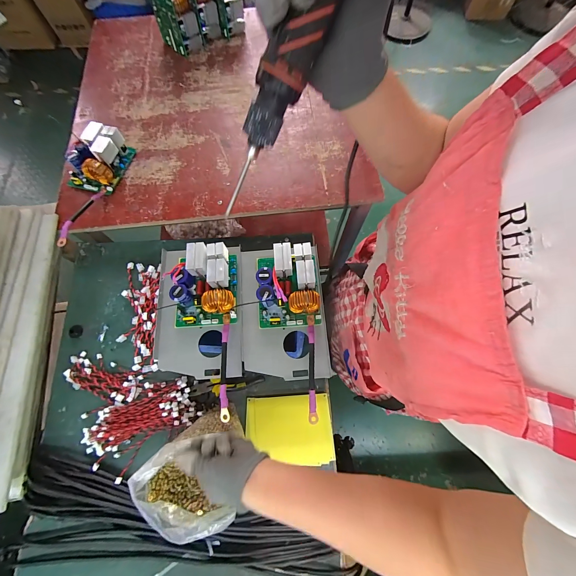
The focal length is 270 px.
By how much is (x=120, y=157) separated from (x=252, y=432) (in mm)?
723

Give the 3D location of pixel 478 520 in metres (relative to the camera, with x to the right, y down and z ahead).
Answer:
(0.175, 0.214, 0.252)

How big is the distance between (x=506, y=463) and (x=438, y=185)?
203 millimetres

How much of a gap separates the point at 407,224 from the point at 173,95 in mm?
842

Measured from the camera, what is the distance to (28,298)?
1.931ft

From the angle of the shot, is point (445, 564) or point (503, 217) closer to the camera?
point (503, 217)

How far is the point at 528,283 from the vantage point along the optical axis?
16.7 centimetres

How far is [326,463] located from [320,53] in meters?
0.624

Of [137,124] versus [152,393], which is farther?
[137,124]

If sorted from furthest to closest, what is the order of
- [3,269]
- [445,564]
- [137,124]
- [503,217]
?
[137,124] → [3,269] → [445,564] → [503,217]

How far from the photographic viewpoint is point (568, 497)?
0.439 feet

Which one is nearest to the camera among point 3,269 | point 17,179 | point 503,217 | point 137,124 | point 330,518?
point 503,217

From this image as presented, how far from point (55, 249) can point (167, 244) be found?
0.809 feet

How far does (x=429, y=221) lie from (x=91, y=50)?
1123mm

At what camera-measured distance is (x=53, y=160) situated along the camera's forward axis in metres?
1.695

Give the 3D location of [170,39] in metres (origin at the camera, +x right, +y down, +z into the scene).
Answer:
(-0.354, -0.748, 0.824)

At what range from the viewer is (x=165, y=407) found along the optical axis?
555 mm

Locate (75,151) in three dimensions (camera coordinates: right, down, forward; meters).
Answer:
(-0.507, -0.326, 0.653)

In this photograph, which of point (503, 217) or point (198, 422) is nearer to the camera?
point (503, 217)

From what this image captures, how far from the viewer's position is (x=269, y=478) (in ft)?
1.074

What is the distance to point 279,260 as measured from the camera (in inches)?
20.35

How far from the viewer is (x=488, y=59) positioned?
76.53 inches

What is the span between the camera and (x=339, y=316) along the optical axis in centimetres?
52.5
